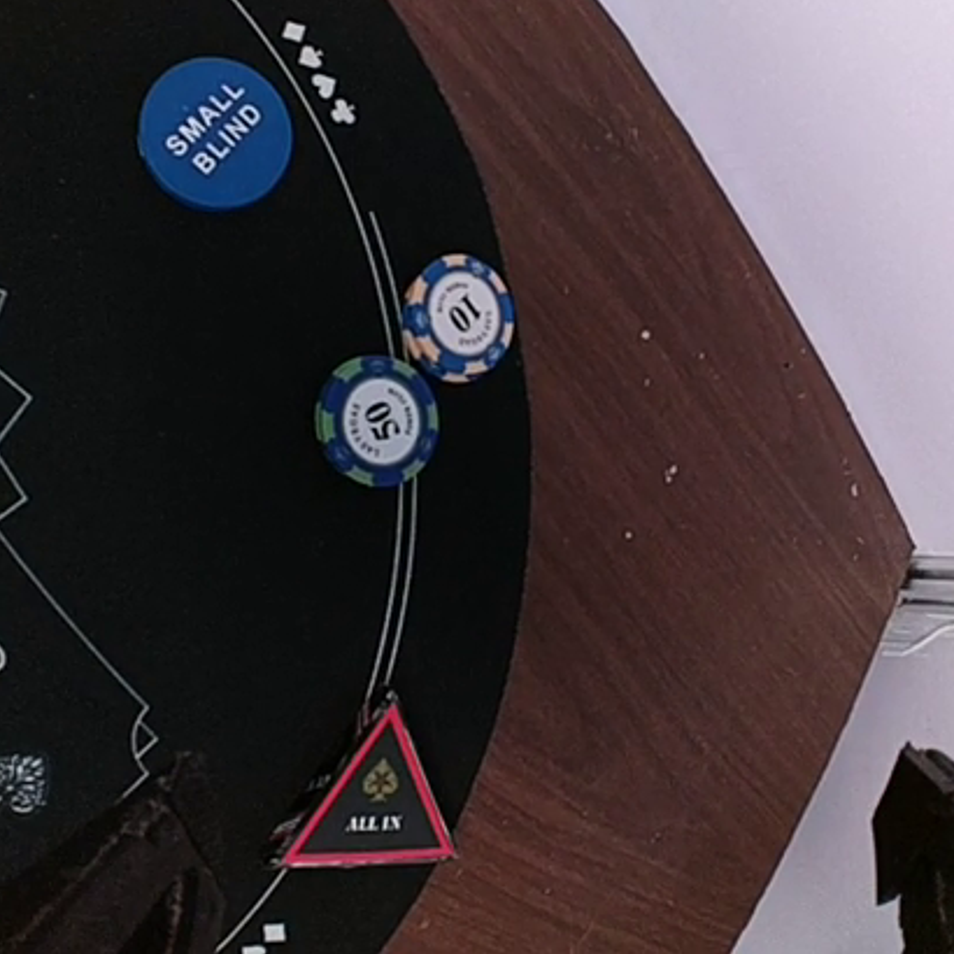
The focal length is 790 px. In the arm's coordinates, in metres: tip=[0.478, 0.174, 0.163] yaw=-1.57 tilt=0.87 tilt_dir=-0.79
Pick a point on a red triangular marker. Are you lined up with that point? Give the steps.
Red triangular marker: at (375, 817)
Spot straight below the gripper: (223, 651)
Gap right in the picture ≈ 0.042 m
Gap up in the picture ≈ -0.055 m
Picture right, in the arm's axes = (cos(yaw), sin(yaw)) = (cos(-1.57), sin(-1.57)) = (0.001, -1.000)
Picture up, in the arm's axes = (-sin(yaw), cos(yaw)) = (1.000, 0.001)
Move = gap right × picture right + gap up × picture up = 0.042 × (0.001, -1.000) + (-0.055) × (1.000, 0.001) = (-0.055, -0.042) m
Goal = tip + move = (0.478, 0.174) + (-0.055, -0.042) = (0.423, 0.132) m
Distance to move = √((-0.055)² + (-0.042)²) = 0.069 m
Lined up (within 0.02 m)? 0.069 ≥ 0.02, so no
